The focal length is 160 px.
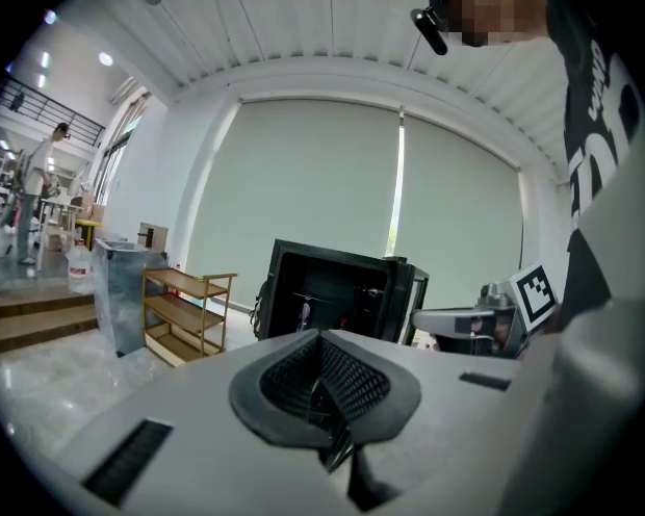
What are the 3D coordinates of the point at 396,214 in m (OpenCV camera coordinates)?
(0.609, -0.352, 1.189)

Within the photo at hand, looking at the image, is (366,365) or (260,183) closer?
(366,365)

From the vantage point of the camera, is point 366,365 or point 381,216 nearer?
point 366,365

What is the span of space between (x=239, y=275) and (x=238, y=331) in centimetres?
46.0

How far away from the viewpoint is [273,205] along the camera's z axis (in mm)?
1229

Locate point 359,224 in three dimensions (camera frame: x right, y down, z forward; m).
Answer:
(0.292, -0.267, 1.203)

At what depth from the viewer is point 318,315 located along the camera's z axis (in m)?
0.766

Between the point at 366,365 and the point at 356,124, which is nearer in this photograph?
the point at 366,365

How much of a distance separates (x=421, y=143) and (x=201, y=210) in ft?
7.440

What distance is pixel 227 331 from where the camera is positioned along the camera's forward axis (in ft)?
3.322

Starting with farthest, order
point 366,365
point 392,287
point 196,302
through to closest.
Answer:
point 196,302
point 392,287
point 366,365

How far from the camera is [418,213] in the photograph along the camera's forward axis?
1184 mm

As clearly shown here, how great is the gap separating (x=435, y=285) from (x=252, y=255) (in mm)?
1566

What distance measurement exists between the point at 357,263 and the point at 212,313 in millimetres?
1167

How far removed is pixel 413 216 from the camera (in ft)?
3.891

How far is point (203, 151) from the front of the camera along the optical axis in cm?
111.7

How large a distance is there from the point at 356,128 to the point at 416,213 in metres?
0.978

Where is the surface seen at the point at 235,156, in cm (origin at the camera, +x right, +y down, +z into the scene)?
(-85.3, -99.9, 125.8)

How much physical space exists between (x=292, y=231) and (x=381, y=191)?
2.621 feet

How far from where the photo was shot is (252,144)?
1.254m

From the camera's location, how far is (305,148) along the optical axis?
122.8cm

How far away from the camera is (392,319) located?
1.248ft

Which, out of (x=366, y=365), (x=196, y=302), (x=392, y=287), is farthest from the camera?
(x=196, y=302)
